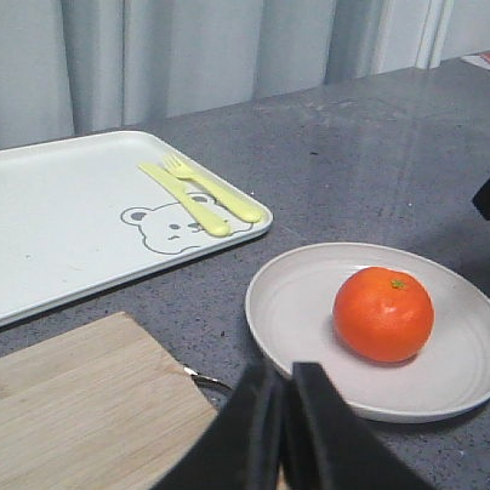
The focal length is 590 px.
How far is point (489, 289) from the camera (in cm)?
54.0
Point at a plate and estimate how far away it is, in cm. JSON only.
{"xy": [292, 315], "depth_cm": 46.8}
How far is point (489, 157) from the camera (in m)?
0.817
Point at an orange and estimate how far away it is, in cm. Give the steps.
Pixel: (381, 313)
Edge pixels: (333, 305), (432, 326)
Apparent size = sqrt((432 - 333)^2 + (326 - 305)^2) = 101 px
Actual size ≈ 7.1 cm
Depth = focal length * actual size / apparent size = 590 * 7.1 / 101 = 41.5 cm
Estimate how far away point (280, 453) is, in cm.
11.1
